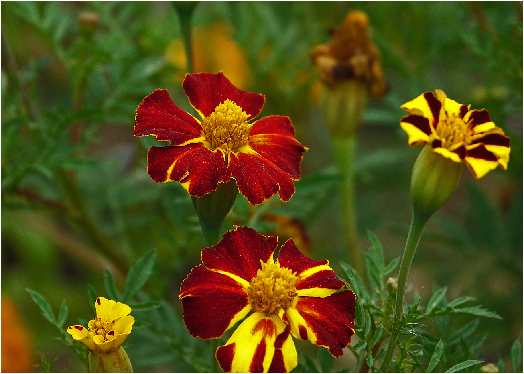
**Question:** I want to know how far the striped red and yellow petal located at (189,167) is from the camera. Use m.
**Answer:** 0.181 meters from the camera.

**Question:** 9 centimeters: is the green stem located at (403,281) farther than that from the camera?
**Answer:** Yes.

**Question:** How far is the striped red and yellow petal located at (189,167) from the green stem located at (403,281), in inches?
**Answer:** I get 2.1 inches.

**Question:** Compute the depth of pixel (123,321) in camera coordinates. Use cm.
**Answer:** I'd say 17.7 centimeters.

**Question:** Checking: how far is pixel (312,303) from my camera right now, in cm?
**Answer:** About 18.1 centimeters from the camera.

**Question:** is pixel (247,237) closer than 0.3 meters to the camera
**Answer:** Yes.

